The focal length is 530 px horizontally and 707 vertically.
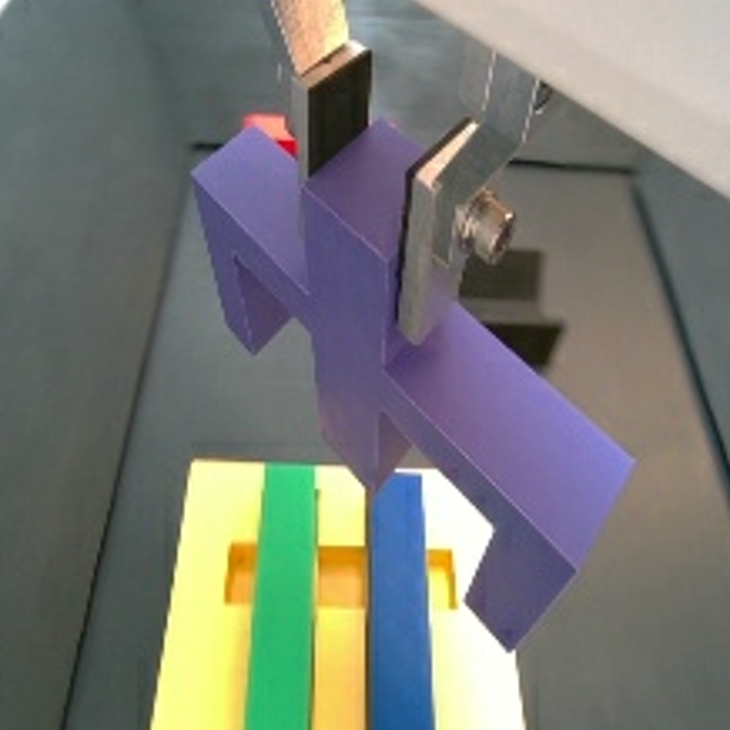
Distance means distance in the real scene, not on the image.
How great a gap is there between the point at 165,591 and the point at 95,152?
325 millimetres

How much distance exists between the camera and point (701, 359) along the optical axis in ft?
1.715

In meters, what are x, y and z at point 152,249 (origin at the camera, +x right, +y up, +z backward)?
(-0.221, 0.090, -0.533)

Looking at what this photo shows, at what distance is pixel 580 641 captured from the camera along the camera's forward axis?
406mm

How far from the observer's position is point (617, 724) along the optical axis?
381 mm

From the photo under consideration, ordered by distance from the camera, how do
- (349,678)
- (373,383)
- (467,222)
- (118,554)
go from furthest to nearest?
(118,554), (349,678), (373,383), (467,222)

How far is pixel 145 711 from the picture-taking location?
36.3 cm

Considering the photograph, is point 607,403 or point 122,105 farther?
point 122,105

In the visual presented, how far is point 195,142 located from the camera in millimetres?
640

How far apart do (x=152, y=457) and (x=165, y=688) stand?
17.1 centimetres

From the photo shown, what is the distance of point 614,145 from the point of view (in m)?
0.655

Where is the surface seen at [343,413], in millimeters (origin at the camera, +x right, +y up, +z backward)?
(-8, -13, -193)

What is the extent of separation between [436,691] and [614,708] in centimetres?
14.9

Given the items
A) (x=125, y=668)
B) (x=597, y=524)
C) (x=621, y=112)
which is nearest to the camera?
(x=621, y=112)

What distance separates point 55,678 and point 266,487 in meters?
0.179

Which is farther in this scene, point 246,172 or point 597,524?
point 246,172

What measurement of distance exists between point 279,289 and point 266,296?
50 mm

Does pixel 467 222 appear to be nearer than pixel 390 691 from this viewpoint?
Yes

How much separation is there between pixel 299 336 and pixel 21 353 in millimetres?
239

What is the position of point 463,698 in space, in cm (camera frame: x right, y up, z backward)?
(6.2, -15.8, -33.3)

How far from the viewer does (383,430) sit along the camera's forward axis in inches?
7.21

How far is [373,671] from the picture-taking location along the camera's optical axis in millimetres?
311

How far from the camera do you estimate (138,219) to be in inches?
20.78
